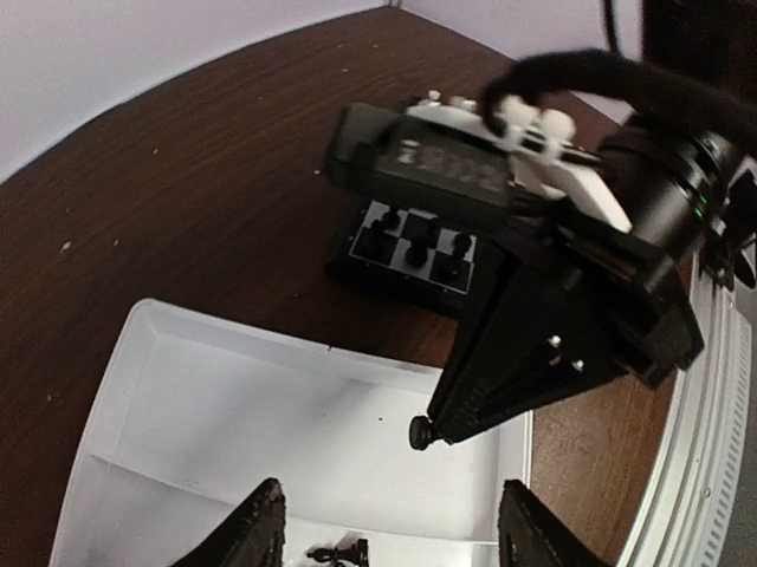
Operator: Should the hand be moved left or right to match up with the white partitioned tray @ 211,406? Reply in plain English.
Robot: From the hand's current position, the white partitioned tray @ 211,406 is to the left.
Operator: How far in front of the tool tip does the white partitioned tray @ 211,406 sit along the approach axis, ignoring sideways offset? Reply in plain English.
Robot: The along-axis distance from the fingertips to the white partitioned tray @ 211,406 works out to 12.3 cm.
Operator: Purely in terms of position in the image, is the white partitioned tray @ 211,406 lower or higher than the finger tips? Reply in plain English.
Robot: The white partitioned tray @ 211,406 is higher in the image.
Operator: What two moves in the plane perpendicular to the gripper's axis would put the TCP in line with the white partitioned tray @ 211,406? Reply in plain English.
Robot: To center the white partitioned tray @ 211,406 on the tool axis, the gripper moves 12.0 cm left and 7.9 cm down.
